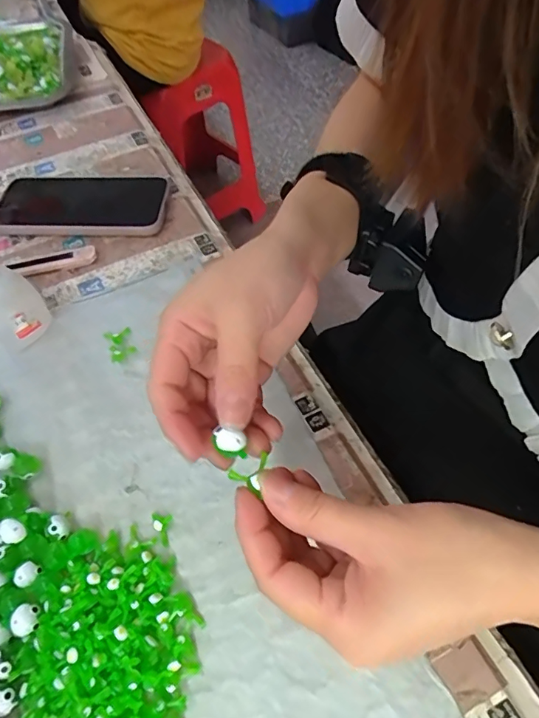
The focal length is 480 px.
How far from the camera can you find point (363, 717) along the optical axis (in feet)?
0.747

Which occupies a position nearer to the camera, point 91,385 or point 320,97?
point 91,385

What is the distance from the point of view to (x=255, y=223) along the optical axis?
1523 mm

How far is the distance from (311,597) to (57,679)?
14.6 cm

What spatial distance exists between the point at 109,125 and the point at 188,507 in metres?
0.469

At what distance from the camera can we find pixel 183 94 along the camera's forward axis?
1.234m

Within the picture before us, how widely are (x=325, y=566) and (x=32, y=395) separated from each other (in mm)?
247

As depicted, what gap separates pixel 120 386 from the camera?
1.123 feet

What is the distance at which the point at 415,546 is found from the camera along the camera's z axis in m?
0.173

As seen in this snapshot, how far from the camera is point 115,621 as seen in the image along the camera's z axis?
242mm

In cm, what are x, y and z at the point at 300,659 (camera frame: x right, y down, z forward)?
(1.5, 15.2, 24.1)

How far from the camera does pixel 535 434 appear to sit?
267mm

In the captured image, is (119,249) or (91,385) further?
(119,249)

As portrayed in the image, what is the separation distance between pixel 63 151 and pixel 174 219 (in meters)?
0.185

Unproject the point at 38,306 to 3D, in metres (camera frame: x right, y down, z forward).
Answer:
(-0.176, -0.039, 0.357)

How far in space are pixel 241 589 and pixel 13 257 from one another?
0.347 meters

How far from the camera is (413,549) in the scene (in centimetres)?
17.3

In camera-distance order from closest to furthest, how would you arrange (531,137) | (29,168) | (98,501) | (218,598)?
(531,137) → (218,598) → (98,501) → (29,168)

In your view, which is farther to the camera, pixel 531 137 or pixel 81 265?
pixel 81 265

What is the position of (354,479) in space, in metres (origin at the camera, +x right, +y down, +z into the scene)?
(0.052, 0.074, 0.296)

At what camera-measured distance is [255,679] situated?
23.7cm

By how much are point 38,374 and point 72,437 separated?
6.6cm

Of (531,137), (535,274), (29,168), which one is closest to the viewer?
(531,137)
